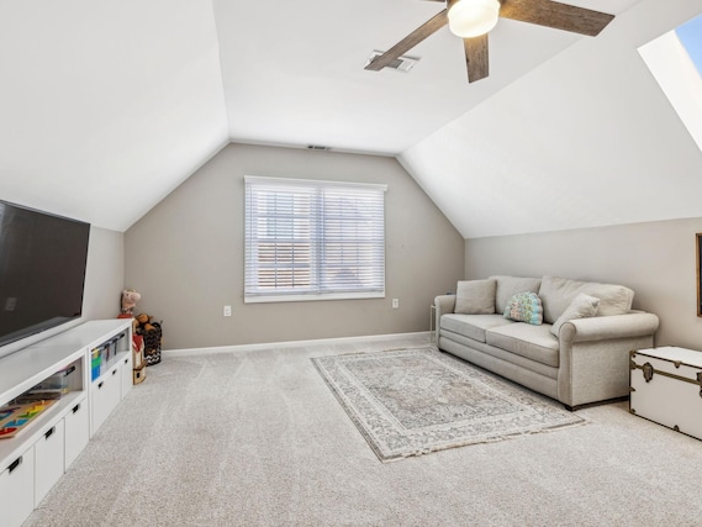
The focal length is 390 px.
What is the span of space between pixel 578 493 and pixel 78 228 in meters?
3.47

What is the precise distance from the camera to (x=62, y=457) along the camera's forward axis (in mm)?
2100

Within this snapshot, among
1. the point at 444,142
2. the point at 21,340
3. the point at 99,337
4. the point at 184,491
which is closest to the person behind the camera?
the point at 184,491

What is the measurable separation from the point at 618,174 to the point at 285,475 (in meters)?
3.23

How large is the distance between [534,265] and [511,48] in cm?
261

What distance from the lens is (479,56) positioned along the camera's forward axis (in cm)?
209

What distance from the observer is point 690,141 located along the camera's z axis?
2.46 m

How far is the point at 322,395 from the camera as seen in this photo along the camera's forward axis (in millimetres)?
3230

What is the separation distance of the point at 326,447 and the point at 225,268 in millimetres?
2903

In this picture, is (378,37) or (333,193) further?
(333,193)

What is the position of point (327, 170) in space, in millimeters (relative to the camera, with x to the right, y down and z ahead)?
(-297, -1192, 5044)

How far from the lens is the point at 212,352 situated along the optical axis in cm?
464

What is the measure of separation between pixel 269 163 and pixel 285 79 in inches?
71.3

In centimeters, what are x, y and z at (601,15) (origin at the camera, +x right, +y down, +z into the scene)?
(113, -112, 173)

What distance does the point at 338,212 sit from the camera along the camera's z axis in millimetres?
5110

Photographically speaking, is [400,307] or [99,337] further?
[400,307]

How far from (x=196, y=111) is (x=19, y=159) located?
146 cm

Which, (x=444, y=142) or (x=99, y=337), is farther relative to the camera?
(x=444, y=142)

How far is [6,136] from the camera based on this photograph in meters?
1.79

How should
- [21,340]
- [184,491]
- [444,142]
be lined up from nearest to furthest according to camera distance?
[184,491] → [21,340] → [444,142]

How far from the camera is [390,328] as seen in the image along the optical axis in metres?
5.32

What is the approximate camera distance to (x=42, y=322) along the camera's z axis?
2.49m

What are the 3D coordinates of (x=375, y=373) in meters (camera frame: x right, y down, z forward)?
(0.24, 1.07, 3.78)
